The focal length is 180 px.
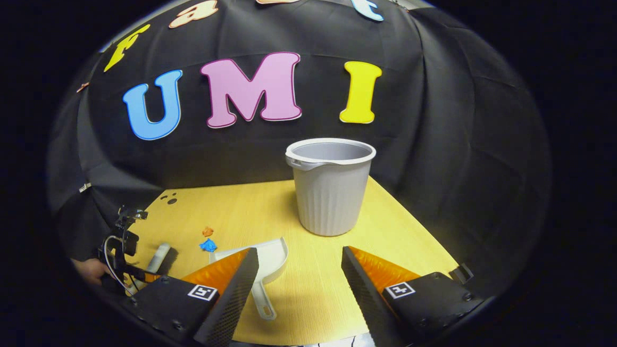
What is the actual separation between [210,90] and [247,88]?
137 mm

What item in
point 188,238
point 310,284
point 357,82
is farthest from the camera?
point 357,82

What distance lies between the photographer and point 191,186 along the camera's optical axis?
0.696m

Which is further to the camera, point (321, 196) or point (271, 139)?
point (271, 139)

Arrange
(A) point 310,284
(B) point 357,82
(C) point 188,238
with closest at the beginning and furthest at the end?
1. (A) point 310,284
2. (C) point 188,238
3. (B) point 357,82

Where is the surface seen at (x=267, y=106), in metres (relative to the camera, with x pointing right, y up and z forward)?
(-0.145, 0.280, 0.564)

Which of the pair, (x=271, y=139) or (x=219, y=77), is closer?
(x=219, y=77)

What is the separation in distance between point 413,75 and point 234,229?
3.250ft

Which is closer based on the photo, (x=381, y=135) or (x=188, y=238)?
(x=188, y=238)

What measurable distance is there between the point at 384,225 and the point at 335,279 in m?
0.254

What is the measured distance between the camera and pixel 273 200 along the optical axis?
2.156 feet

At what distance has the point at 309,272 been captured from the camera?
0.335 meters

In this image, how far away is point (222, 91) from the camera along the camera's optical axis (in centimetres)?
48.5

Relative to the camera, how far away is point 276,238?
452 millimetres

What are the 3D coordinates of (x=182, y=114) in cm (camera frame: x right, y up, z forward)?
(-48.1, 26.5, 48.3)

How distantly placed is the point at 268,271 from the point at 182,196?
2.081 feet

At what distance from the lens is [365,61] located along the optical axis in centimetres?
49.8

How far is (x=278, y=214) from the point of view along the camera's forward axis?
56.7 cm

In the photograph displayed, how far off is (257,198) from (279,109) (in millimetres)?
409

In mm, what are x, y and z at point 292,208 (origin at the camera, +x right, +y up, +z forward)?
(-56, -145, 601)

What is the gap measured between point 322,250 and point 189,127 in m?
0.682

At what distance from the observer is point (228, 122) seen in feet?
1.850

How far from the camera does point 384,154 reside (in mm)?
758
